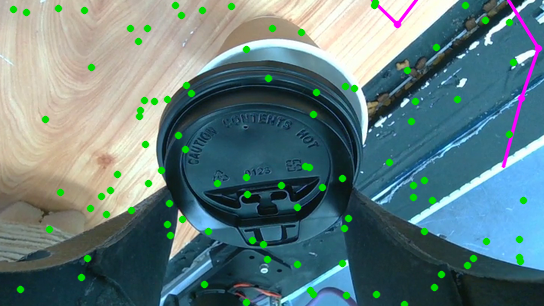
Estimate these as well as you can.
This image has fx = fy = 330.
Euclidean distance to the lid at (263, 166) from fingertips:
2.5 centimeters
